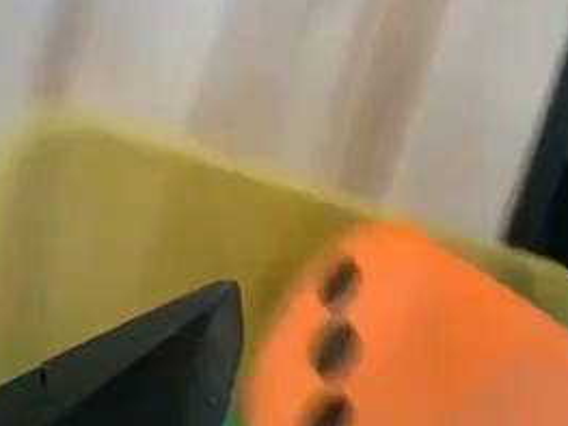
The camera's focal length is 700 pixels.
Give me the depth of the orange-red die located at (428, 394).
The orange-red die located at (428, 394) sits 180 mm from the camera.

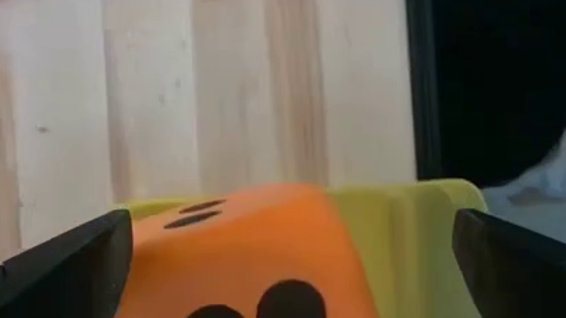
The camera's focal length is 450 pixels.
Give me the depth of the spot at pixel (423, 50).
The spot at pixel (423, 50) sits 297 mm from the camera.

